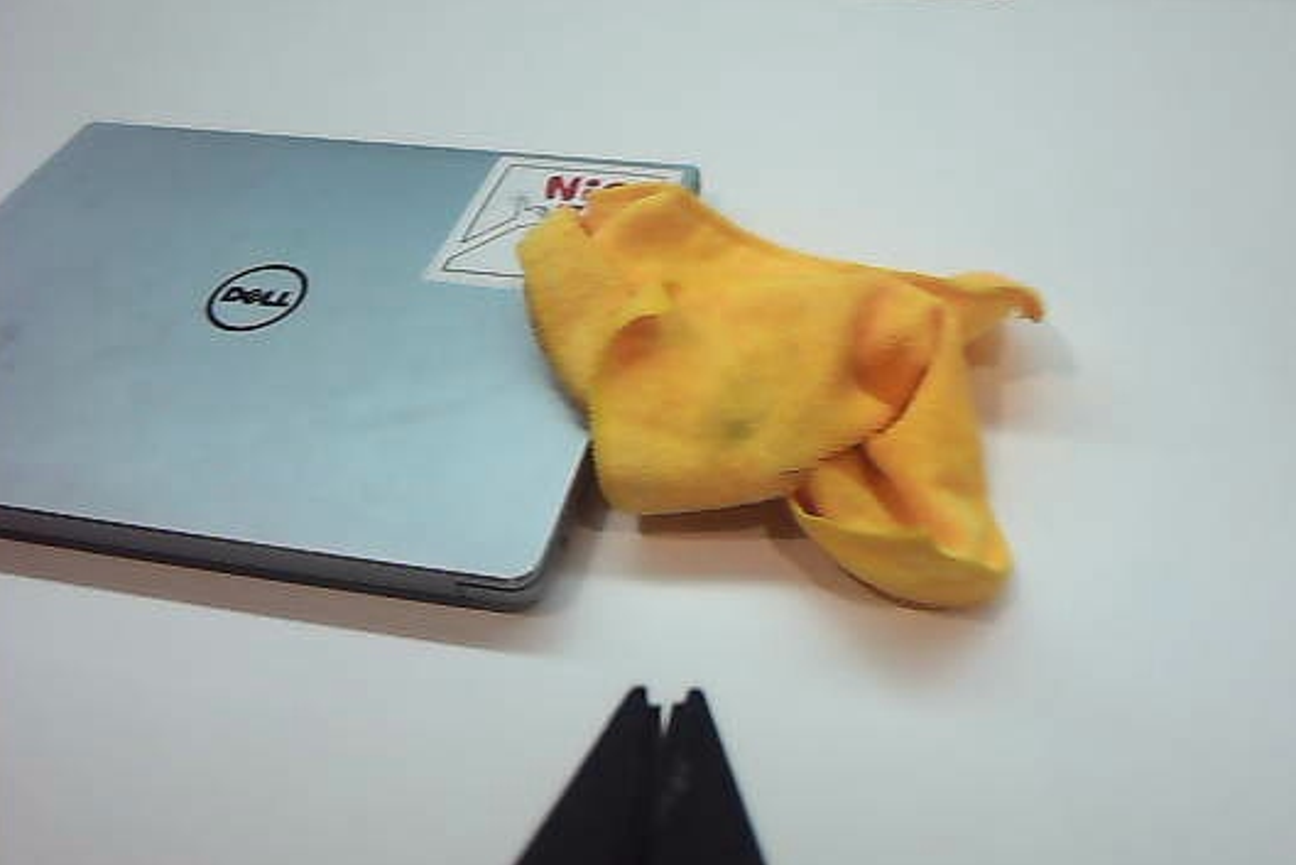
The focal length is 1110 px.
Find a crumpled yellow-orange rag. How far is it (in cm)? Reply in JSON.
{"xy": [760, 393], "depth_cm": 37.8}
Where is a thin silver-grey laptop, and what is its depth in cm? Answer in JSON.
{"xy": [273, 356], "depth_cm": 43.6}
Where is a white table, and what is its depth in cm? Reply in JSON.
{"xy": [1250, 209], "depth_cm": 49.5}
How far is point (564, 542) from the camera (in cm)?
38.6
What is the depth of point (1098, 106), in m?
0.561
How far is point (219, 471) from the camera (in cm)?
39.3
